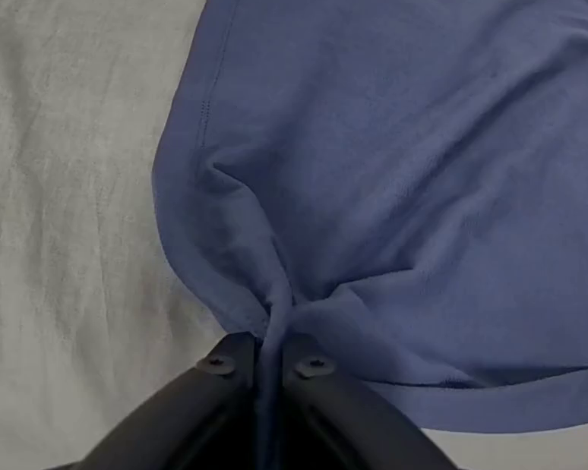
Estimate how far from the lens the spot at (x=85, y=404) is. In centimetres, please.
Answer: 15 cm or so.
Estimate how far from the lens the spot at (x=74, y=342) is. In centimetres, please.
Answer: 15 cm or so.
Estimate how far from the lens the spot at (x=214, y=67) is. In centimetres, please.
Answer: 22 cm or so.
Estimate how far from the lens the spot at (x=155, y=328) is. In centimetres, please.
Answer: 16 cm or so.
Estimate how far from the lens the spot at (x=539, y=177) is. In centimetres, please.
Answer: 22 cm or so.
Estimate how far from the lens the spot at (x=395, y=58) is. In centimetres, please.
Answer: 24 cm or so.
